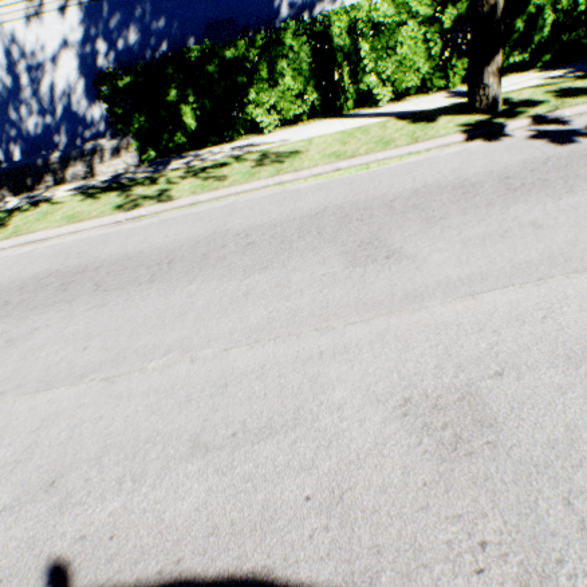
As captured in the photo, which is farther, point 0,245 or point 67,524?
point 0,245

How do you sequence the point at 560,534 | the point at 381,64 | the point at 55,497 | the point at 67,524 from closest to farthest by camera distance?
the point at 560,534
the point at 67,524
the point at 55,497
the point at 381,64

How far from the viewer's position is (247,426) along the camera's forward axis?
3.65m

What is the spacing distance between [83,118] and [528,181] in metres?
12.4

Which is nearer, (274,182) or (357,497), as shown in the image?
(357,497)

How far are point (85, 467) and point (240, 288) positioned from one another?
8.60 ft

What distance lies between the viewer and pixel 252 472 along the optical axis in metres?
3.28

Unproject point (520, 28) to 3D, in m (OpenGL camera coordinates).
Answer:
(5.20, 6.03, -10.00)

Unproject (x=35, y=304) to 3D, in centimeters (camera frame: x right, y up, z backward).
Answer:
(-370, -18, -617)

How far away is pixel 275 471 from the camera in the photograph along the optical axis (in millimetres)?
3250

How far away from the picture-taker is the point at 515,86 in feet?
32.2

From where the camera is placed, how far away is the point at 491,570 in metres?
2.45

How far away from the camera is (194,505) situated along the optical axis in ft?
10.3

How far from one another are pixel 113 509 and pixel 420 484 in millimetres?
2316

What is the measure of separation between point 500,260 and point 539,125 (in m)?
4.66

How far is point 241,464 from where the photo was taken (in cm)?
336

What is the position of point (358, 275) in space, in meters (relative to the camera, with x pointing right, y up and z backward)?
(0.78, 0.21, -5.16)

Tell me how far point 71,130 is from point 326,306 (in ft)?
39.8

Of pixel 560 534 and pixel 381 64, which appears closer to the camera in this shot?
pixel 560 534

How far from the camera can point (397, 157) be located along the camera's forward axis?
8.05 m

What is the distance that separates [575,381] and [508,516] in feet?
4.37

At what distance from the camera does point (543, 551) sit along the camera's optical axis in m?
2.48

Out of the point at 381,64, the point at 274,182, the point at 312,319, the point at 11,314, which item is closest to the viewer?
the point at 312,319
